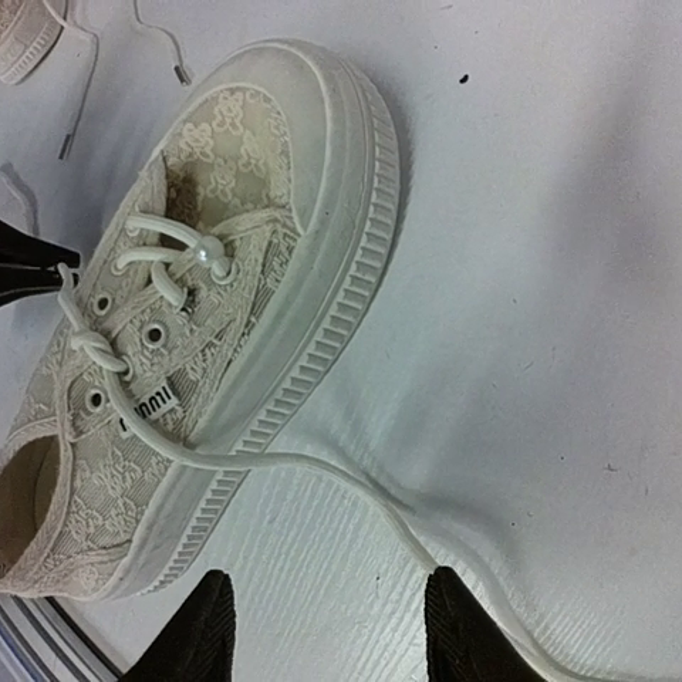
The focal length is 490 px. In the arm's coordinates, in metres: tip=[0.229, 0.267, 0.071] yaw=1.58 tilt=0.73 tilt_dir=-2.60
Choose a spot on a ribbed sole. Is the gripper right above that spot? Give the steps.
Ribbed sole: pixel (338, 323)
Where the gripper would land: (425, 518)
Offset right in the image ~ -0.026 m
Offset up in the image ~ 0.068 m
Image right, in the arm's axes = (cos(yaw), sin(yaw)) = (cos(1.58), sin(1.58)) = (-0.009, 1.000)
Image up, in the arm's axes = (-sin(yaw), cos(yaw)) = (-1.000, -0.009)
Move = offset right * image right + offset up * image up = -0.026 * (-0.009, 1.000) + 0.068 * (-1.000, -0.009) = (-0.068, -0.027) m
Goal = tip + move = (0.229, 0.267) + (-0.068, -0.027) = (0.161, 0.240) m
Length of the move = sqrt((-0.068)**2 + (-0.027)**2) = 0.073 m
Lined up (within 0.02 m)? 0.073 >= 0.02, so no
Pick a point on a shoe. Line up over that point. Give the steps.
Shoe: pixel (201, 333)
Where the gripper would land: (425, 518)
Offset right in the image ~ -0.057 m
Offset up in the image ~ 0.062 m
Image right, in the arm's axes = (cos(yaw), sin(yaw)) = (cos(1.58), sin(1.58)) = (-0.009, 1.000)
Image up, in the arm's axes = (-sin(yaw), cos(yaw)) = (-1.000, -0.009)
Move = offset right * image right + offset up * image up = -0.057 * (-0.009, 1.000) + 0.062 * (-1.000, -0.009) = (-0.061, -0.058) m
Goal = tip + move = (0.229, 0.267) + (-0.061, -0.058) = (0.168, 0.209) m
Length of the move = sqrt((-0.061)**2 + (-0.058)**2) = 0.084 m
Lined up already (within 0.02 m)? 0.084 >= 0.02, so no
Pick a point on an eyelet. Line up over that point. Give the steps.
Eyelet: pixel (152, 334)
Where the gripper would land: (425, 518)
Offset right in the image ~ -0.076 m
Offset up in the image ~ 0.062 m
Image right, in the arm's axes = (cos(yaw), sin(yaw)) = (cos(1.58), sin(1.58)) = (-0.009, 1.000)
Image up, in the arm's axes = (-sin(yaw), cos(yaw)) = (-1.000, -0.009)
Move = offset right * image right + offset up * image up = -0.076 * (-0.009, 1.000) + 0.062 * (-1.000, -0.009) = (-0.061, -0.077) m
Goal = tip + move = (0.229, 0.267) + (-0.061, -0.077) = (0.168, 0.190) m
Length of the move = sqrt((-0.061)**2 + (-0.077)**2) = 0.098 m
Lined up already (within 0.02 m)? 0.098 >= 0.02, so no
